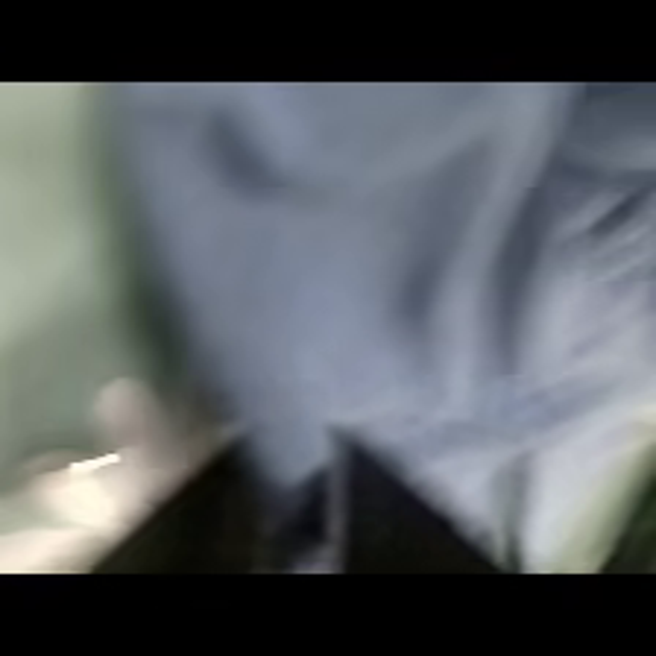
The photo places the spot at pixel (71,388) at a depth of 145 mm.
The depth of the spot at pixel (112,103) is 124 mm.
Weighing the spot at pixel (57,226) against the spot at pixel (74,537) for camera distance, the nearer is the spot at pixel (57,226).
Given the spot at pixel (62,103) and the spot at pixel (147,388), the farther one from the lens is the spot at pixel (147,388).
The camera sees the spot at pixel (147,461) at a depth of 168 mm.
